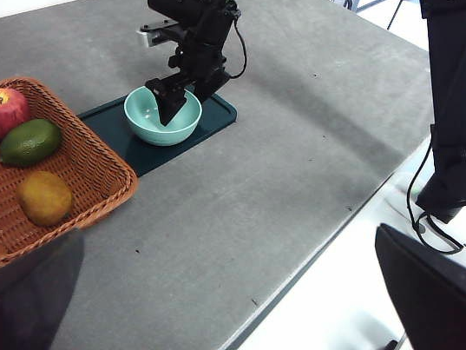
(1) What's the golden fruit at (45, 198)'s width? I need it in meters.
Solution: I'd estimate 0.068 m.
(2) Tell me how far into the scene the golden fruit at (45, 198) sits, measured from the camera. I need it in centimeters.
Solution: I'd say 47.3 cm.
